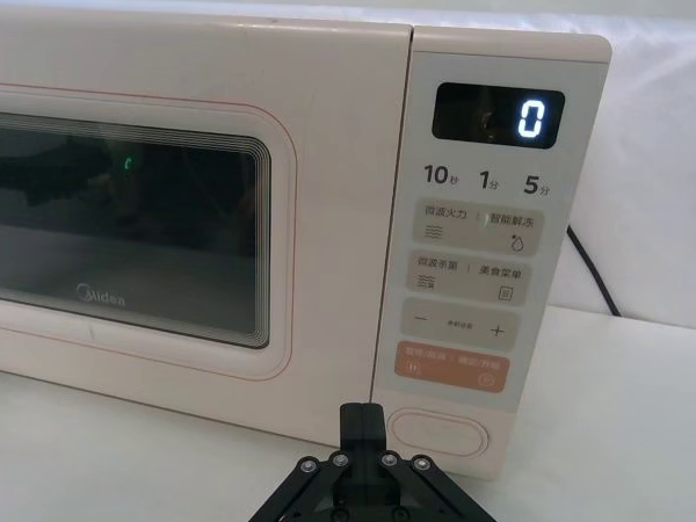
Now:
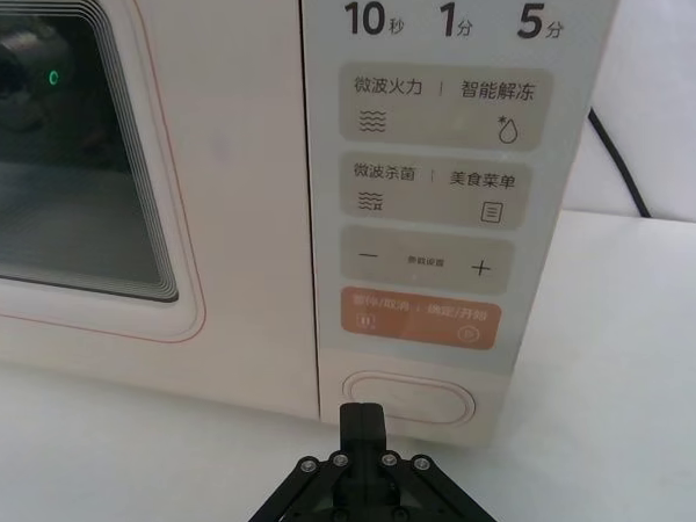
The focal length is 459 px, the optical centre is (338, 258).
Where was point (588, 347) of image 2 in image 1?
[572, 415]
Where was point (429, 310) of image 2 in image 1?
[460, 360]
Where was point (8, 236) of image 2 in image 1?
[144, 290]
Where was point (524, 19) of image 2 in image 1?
[528, 183]
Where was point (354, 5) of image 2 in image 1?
[430, 166]
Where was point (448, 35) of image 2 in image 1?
[484, 187]
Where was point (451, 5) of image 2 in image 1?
[486, 172]
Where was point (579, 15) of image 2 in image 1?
[557, 184]
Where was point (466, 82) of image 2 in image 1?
[493, 214]
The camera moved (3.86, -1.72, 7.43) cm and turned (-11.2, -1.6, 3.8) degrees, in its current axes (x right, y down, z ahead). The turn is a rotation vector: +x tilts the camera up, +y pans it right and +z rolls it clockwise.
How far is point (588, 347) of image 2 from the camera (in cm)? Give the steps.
Match in image 1: (572, 415)
Lens distortion: small
With the camera's turn undone = (572, 415) rotated by (11.2, 1.6, -3.8) degrees = (585, 306)
Parallax in y = 306 - 347 = -41 px
Pixels from centre = 306 - 258 = 48 px
Depth = (focal length · move down - pixels from centre · move ahead) / parallax = (459 · (-1.72) - 48 · 7.43) / (-41) = (-789.48 - 356.64) / (-41) = -1146.12 / (-41) = 28.0 cm
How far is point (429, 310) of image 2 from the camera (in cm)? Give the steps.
Match in image 1: (460, 360)
Lens distortion: small
With the camera's turn undone = (460, 360) rotated by (11.2, 1.6, -3.8) degrees = (474, 261)
Parallax in y = 261 - 310 = -49 px
Pixels from centre = 261 - 258 = 3 px
Depth = (focal length · move down - pixels from centre · move ahead) / parallax = (459 · (-1.72) - 3 · 7.43) / (-49) = (-789.48 - 22.29) / (-49) = -811.77 / (-49) = 16.6 cm
